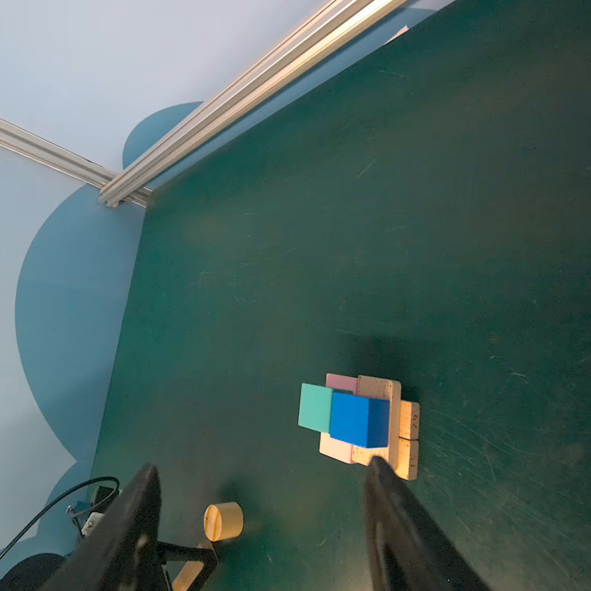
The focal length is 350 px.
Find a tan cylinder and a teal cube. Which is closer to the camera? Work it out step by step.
Tan cylinder: at (223, 516), depth ≈ 35.0 cm
Teal cube: at (315, 396), depth ≈ 26.4 cm
Compare the depths: 26.4 < 35.0
Answer: teal cube
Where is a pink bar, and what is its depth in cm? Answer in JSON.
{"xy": [346, 383], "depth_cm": 28.1}
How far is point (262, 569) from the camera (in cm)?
33.0
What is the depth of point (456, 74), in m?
0.306
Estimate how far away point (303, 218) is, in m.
0.404
